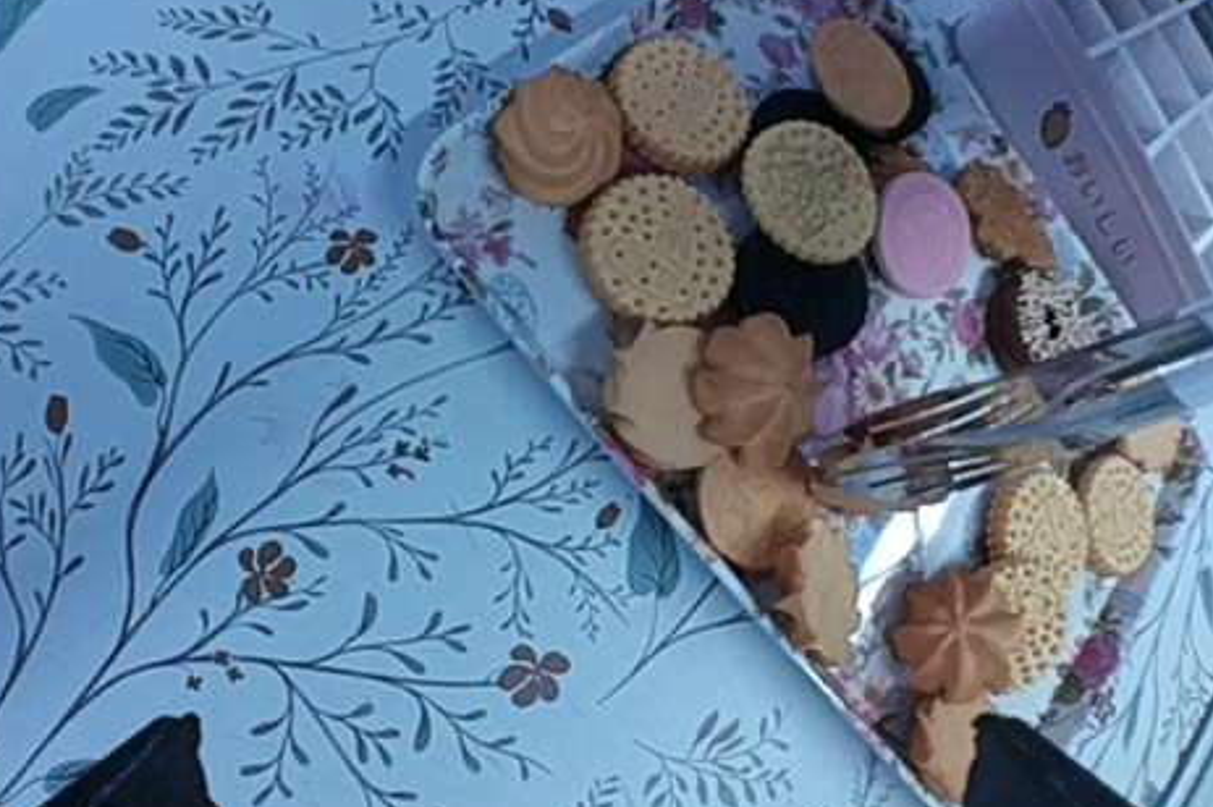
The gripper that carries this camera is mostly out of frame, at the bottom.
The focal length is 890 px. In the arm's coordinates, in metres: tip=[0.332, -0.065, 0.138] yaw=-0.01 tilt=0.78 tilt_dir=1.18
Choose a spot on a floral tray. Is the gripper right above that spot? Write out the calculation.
Floral tray: pixel (758, 1)
Spot straight below the gripper: (409, 663)
Offset right in the image ≈ 0.118 m
Offset up in the image ≈ 0.227 m
Image right, in the arm's axes = (cos(yaw), sin(yaw)) = (cos(-0.01), sin(-0.01)) = (1.000, -0.010)
Image up, in the arm's axes = (-sin(yaw), cos(yaw)) = (0.010, 1.000)
Move = offset right × image right + offset up × image up = 0.118 × (1.000, -0.010) + 0.227 × (0.010, 1.000) = (0.120, 0.226) m
Target = tip + move = (0.332, -0.065) + (0.120, 0.226) = (0.452, 0.161) m
Distance to move = √(0.120² + 0.226²) = 0.256 m
Lined up (within 0.02 m)? 0.256 ≥ 0.02, so no
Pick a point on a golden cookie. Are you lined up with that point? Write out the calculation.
Golden cookie: pixel (653, 237)
Spot straight below the gripper: (409, 663)
Offset right in the image ≈ 0.065 m
Offset up in the image ≈ 0.120 m
Image right, in the arm's axes = (cos(yaw), sin(yaw)) = (cos(-0.01), sin(-0.01)) = (1.000, -0.010)
Image up, in the arm's axes = (-sin(yaw), cos(yaw)) = (0.010, 1.000)
Move = offset right × image right + offset up × image up = 0.065 × (1.000, -0.010) + 0.120 × (0.010, 1.000) = (0.066, 0.119) m
Target = tip + move = (0.332, -0.065) + (0.066, 0.119) = (0.398, 0.054) m
Distance to move = √(0.066² + 0.119²) = 0.136 m
Lined up (within 0.02 m)? 0.136 ≥ 0.02, so no
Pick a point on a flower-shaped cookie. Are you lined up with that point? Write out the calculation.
Flower-shaped cookie: pixel (753, 386)
Spot straight below the gripper: (409, 663)
Offset right in the image ≈ 0.086 m
Offset up in the image ≈ 0.074 m
Image right, in the arm's axes = (cos(yaw), sin(yaw)) = (cos(-0.01), sin(-0.01)) = (1.000, -0.010)
Image up, in the arm's axes = (-sin(yaw), cos(yaw)) = (0.010, 1.000)
Move = offset right × image right + offset up × image up = 0.086 × (1.000, -0.010) + 0.074 × (0.010, 1.000) = (0.087, 0.073) m
Target = tip + move = (0.332, -0.065) + (0.087, 0.073) = (0.419, 0.008) m
Distance to move = √(0.087² + 0.073²) = 0.114 m
Lined up (within 0.02 m)? 0.114 ≥ 0.02, so no
